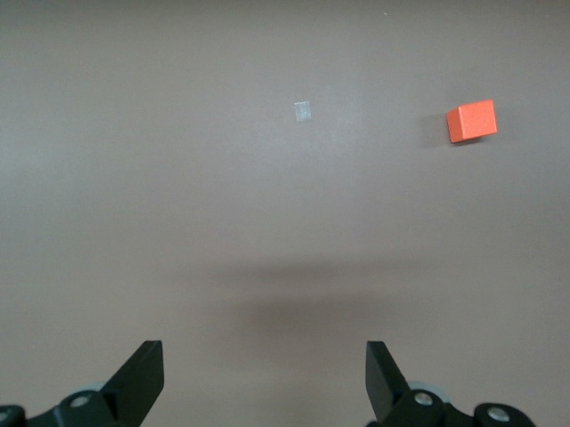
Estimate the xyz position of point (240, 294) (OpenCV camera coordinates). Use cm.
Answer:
(-8.2, 13.1, 59.3)

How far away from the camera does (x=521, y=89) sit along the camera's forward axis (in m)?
0.529

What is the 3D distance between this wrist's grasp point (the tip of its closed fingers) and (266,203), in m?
0.420

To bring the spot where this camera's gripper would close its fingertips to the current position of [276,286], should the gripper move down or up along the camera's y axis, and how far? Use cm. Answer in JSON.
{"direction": "down", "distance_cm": 5.4}

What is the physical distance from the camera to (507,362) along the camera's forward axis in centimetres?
57.2

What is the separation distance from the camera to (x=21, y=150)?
59.5cm

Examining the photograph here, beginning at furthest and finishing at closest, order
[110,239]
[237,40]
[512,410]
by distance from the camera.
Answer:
[110,239] > [237,40] > [512,410]

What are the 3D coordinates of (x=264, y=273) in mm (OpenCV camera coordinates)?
(-40, 95, 586)

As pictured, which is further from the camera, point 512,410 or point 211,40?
point 211,40

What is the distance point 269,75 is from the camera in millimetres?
553

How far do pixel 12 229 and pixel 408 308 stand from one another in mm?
705

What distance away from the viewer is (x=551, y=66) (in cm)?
52.2

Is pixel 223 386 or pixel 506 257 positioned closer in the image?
pixel 506 257

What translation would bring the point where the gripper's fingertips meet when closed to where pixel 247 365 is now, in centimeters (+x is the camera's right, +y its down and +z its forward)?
(-6.1, 19.7, 44.0)

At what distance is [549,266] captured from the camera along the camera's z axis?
552 mm

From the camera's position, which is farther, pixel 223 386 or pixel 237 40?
pixel 223 386

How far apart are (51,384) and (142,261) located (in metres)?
0.301

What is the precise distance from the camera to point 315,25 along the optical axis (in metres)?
0.541

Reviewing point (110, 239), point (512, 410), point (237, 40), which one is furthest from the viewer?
point (110, 239)

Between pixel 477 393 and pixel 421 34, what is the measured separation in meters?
0.597

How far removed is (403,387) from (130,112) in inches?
23.55

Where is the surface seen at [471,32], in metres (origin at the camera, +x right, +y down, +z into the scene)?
(0.282, -0.285, 0.526)

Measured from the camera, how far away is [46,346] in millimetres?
629

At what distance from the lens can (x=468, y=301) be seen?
56.7 centimetres

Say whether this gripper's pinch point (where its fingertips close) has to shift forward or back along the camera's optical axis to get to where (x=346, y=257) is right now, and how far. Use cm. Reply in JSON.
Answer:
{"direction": "forward", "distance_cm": 40.9}

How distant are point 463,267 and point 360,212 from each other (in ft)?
0.630

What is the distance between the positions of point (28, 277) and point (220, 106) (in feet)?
1.528
